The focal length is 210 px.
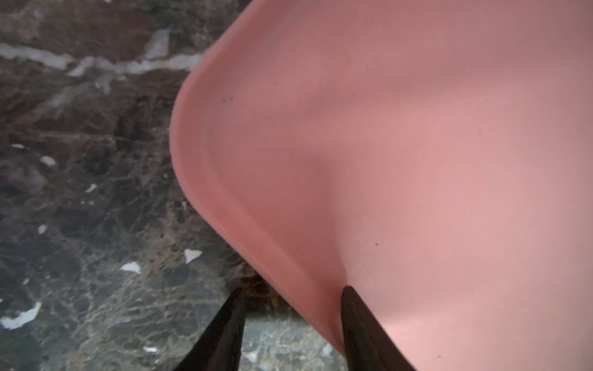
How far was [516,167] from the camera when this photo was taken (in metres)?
0.087

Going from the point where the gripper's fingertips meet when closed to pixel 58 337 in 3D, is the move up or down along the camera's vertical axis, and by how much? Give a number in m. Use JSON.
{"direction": "down", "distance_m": 0.019}

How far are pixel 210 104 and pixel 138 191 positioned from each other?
47 millimetres

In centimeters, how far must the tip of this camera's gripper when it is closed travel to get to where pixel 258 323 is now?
1.9

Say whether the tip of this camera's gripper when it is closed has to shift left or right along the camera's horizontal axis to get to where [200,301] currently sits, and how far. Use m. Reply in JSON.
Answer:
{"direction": "left", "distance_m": 0.041}

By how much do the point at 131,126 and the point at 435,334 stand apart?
6.38 inches

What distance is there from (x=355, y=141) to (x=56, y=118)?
124mm

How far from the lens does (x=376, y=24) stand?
0.269 ft

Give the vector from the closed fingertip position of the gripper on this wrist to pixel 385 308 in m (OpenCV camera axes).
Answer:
(0.045, 0.005, 0.003)

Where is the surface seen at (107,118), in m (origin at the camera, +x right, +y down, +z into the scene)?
(-0.076, -0.024, 0.087)

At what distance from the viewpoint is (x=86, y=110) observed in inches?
3.40

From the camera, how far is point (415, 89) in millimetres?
84

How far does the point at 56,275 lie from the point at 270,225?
100 millimetres

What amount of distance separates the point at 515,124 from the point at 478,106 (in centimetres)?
1.7

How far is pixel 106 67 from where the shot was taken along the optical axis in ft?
0.277

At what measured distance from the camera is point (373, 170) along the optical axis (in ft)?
0.291

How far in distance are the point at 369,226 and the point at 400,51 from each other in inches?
2.68

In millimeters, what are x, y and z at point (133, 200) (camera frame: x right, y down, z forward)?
(-68, 9, 91)

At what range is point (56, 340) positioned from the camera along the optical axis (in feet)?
0.321

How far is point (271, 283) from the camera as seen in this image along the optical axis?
0.293 ft

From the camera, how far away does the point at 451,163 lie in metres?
0.088

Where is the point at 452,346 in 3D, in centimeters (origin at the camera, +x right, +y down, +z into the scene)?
(7.7, 7.4, 9.9)
